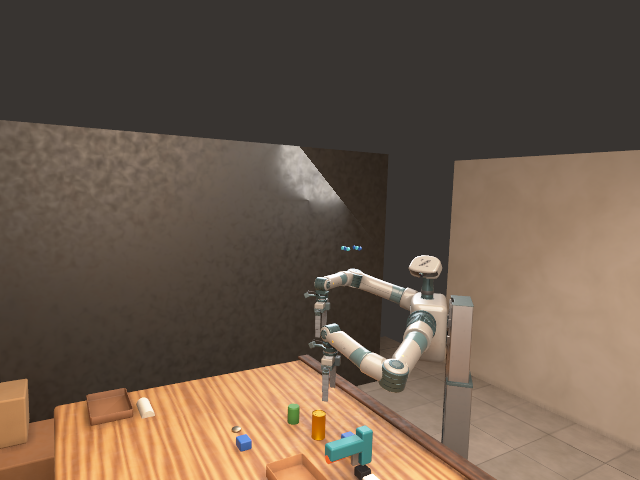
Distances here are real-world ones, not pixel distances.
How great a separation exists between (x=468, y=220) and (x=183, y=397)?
334.3cm

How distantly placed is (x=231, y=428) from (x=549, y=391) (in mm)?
3068

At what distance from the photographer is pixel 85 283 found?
9.805ft

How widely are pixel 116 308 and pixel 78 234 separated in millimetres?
565

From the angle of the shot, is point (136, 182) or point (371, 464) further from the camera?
point (136, 182)

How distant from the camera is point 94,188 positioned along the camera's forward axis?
2.956 metres

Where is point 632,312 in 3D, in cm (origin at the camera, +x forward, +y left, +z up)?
(330.8, -230.8, -53.5)

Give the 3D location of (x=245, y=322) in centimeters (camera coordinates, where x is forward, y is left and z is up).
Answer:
(361.3, 60.1, -66.5)

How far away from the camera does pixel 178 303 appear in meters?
3.320

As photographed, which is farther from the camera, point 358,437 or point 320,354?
point 320,354

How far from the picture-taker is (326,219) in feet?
12.806

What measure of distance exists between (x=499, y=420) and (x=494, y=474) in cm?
79.4

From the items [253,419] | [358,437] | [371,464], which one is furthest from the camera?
[253,419]

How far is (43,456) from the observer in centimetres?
246.4

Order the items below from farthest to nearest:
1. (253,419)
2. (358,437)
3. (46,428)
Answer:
(46,428), (253,419), (358,437)

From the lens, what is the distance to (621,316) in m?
3.373

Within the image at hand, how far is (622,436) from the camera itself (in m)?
3.392

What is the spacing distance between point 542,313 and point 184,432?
321.0 centimetres

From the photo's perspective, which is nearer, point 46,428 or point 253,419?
point 253,419

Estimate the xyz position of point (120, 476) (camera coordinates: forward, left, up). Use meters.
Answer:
(1.661, 0.740, -0.877)

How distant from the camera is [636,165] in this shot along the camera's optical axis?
3257 millimetres

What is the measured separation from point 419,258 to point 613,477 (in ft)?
7.233

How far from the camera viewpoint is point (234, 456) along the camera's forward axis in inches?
71.11
